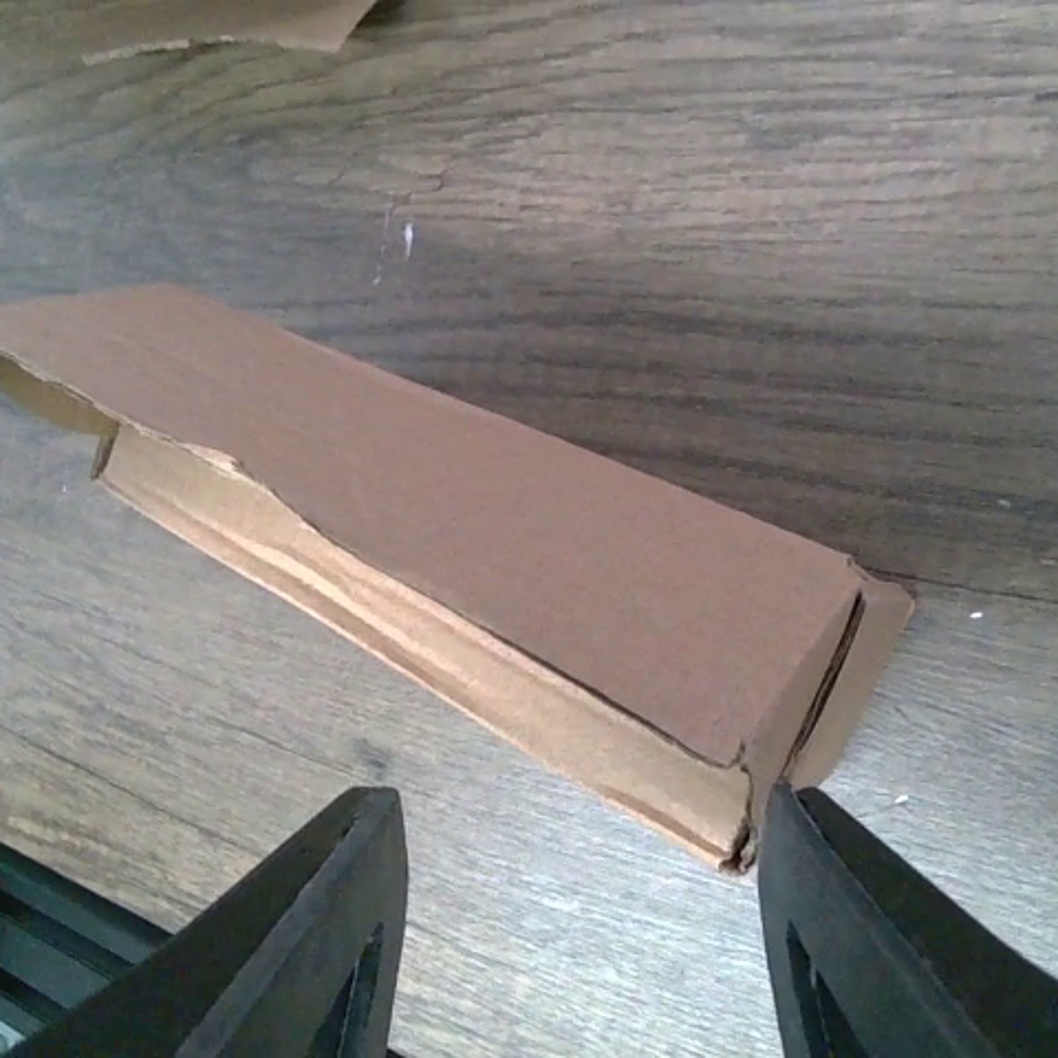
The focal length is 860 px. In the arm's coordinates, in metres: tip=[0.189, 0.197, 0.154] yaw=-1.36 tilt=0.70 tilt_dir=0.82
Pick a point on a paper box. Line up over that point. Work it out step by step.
Paper box: pixel (664, 644)
Going straight down, the gripper lands at: (709, 775)
Error right in the image ≈ 0.001 m
Error up in the image ≈ 0.021 m
Image right, in the arm's axes = (cos(yaw), sin(yaw)) = (cos(-1.36), sin(-1.36)) = (0.209, -0.978)
Image up, in the arm's axes = (-sin(yaw), cos(yaw)) = (0.978, 0.209)
Move = error right · image right + error up · image up = 0.001 · (0.209, -0.978) + 0.021 · (0.978, 0.209) = (0.021, 0.003) m
Goal = tip + move = (0.189, 0.197) + (0.021, 0.003) = (0.210, 0.200) m
Distance to move = √(0.021² + 0.003²) = 0.021 m
Lined up to begin with (within 0.02 m)? 0.021 ≥ 0.02, so no
